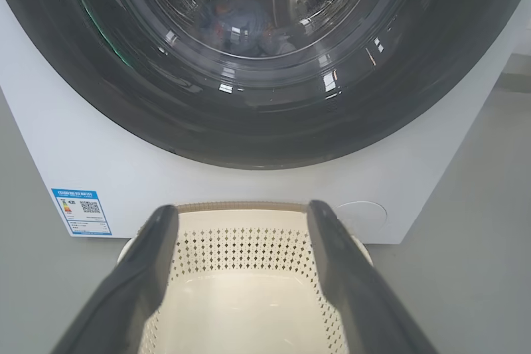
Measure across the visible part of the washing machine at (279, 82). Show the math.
Real size: about 54.7 cm
Endpoints: (0, 82), (494, 82)
Size in the image = 494 - 0 = 494 px
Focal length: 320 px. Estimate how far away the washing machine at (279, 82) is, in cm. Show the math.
Depth = focal length * real size / size in the image = 320 * 54.7 / 494 = 35.4 cm
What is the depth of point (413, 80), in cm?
31.3
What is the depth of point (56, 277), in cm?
47.5
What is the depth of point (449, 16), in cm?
28.2
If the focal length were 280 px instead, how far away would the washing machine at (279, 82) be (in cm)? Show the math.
Depth = focal length * real size / size in the image = 280 * 54.7 / 494 = 31.0 cm
